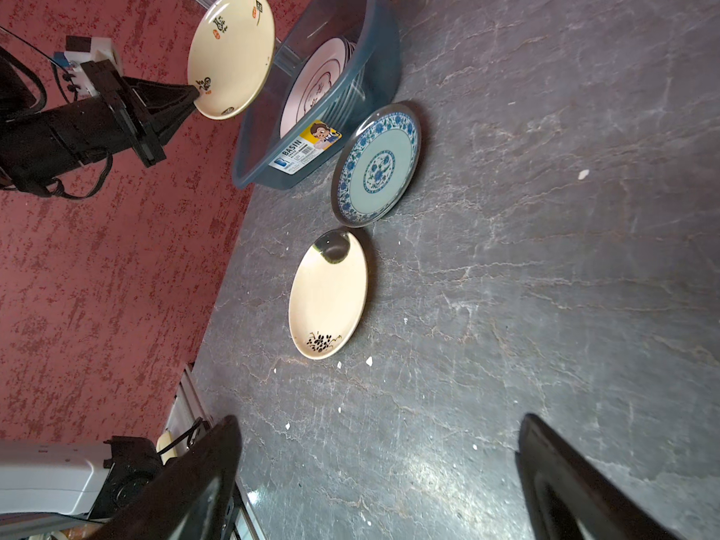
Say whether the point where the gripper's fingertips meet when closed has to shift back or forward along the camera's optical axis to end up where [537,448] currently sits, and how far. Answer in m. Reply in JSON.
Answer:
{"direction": "back", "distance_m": 0.018}

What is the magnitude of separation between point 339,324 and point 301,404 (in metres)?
0.11

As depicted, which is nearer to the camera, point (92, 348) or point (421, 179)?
point (421, 179)

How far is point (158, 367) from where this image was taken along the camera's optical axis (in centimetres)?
70.7

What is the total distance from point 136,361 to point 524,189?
2.600ft

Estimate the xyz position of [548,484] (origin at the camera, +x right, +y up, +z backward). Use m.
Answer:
(0.046, -0.048, -0.072)

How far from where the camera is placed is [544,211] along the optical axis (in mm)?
224

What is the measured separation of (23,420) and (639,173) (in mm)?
942

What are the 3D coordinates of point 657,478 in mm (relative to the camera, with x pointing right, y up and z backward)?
(155, -101, -152)

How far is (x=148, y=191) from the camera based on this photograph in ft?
2.09

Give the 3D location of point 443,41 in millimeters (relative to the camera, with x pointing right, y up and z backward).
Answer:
(101, 259, -354)

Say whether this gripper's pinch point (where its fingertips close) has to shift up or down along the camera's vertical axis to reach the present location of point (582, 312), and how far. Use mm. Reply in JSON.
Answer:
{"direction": "up", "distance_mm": 22}

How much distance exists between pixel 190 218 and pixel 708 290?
789 millimetres

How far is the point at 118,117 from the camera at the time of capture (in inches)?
13.49

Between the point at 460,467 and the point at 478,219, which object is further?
the point at 478,219

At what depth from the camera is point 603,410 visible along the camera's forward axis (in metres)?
0.17

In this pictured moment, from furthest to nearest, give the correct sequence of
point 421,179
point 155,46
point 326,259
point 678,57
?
point 155,46 > point 326,259 > point 421,179 > point 678,57

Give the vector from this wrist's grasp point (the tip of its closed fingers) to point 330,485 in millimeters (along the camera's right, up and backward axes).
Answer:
(-32, -158, -221)

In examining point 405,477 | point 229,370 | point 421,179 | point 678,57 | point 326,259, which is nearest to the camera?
point 678,57

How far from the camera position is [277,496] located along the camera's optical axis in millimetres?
376

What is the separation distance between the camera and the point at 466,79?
312 mm

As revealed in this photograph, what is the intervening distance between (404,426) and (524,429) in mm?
200

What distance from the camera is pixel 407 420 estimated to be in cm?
26.9

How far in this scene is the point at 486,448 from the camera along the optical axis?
0.22 meters

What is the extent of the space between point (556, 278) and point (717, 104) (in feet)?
0.42

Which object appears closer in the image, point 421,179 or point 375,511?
point 375,511

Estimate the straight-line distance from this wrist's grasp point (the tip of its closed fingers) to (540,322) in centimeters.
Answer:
16.8
